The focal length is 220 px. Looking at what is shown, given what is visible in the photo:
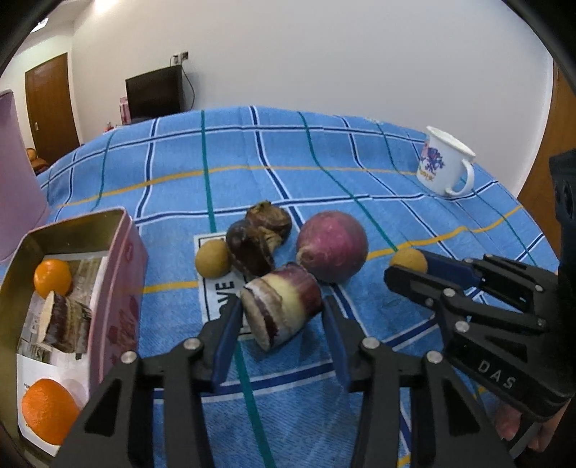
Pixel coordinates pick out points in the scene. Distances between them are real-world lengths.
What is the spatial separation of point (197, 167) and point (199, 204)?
7.3cm

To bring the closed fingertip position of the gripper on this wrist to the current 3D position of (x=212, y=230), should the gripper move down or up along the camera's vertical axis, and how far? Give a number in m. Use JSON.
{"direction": "up", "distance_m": 0.049}

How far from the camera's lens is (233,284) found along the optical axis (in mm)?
152

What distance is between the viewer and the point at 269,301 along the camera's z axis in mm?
101

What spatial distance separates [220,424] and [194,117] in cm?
35.9

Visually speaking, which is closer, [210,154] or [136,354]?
[136,354]

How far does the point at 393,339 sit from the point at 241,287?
0.371 ft

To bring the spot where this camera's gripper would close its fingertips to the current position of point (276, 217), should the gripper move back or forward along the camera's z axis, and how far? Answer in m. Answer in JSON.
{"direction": "forward", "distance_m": 0.043}

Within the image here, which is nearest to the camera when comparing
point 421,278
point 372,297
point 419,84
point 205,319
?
point 421,278

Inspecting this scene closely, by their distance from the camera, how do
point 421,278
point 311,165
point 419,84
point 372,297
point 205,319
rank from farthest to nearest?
point 419,84, point 311,165, point 372,297, point 205,319, point 421,278

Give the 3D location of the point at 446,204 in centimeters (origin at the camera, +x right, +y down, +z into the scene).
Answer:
(25.6, -6.5, 26.7)

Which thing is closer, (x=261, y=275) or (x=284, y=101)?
(x=261, y=275)

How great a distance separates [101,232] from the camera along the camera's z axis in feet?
0.457

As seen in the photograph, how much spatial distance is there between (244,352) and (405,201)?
26.0 cm

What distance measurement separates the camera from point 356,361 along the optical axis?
0.232ft

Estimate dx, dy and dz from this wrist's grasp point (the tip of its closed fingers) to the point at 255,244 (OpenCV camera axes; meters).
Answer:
(-0.016, -0.036, 0.002)

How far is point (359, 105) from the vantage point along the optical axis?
99.5 centimetres

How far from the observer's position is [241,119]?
286 mm

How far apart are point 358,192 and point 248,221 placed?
0.542ft

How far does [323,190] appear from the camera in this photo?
245 mm

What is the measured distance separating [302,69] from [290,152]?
111.3cm

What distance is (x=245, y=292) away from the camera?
0.108 meters

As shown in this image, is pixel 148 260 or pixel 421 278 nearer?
pixel 421 278

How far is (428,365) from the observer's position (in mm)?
58

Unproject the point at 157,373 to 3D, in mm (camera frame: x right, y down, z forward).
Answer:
(-46, 47, 62)

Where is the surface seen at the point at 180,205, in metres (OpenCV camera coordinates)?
(-0.105, -0.042, 0.208)

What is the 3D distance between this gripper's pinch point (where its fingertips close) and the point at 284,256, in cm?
5.1
